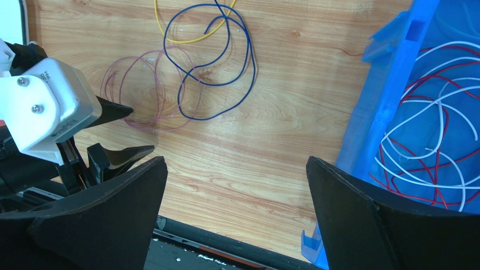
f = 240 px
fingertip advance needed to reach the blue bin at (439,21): 133 mm.
